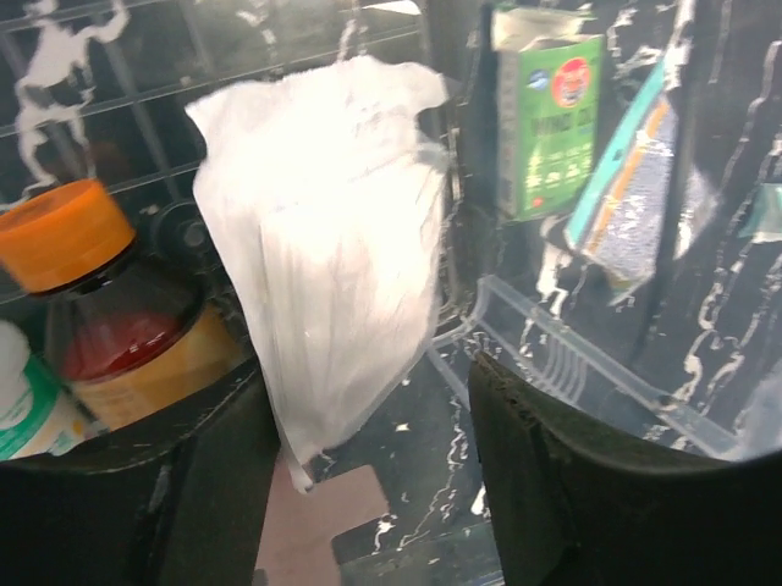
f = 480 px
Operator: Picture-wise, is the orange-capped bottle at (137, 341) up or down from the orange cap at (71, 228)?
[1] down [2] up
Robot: [1] down
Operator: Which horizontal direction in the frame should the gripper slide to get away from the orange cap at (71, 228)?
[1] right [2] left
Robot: [1] right
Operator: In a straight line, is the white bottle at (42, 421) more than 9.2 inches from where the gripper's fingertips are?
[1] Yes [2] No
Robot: [2] No
